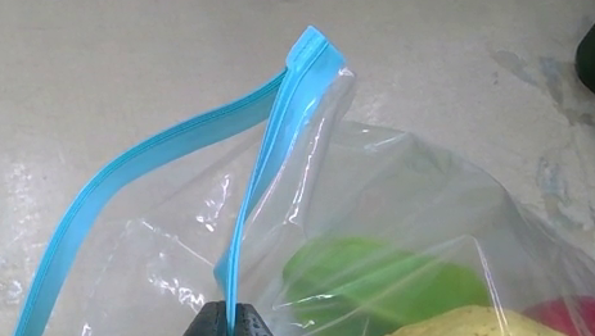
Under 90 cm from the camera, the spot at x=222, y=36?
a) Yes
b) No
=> a) Yes
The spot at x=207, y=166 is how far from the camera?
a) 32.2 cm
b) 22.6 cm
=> a) 32.2 cm
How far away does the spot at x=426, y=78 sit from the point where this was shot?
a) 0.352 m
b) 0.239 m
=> a) 0.352 m
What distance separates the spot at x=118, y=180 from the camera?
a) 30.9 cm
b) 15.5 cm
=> a) 30.9 cm
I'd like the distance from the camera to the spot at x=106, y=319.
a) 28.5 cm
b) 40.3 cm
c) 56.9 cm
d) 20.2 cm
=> a) 28.5 cm
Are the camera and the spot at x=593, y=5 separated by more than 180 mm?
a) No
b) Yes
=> b) Yes
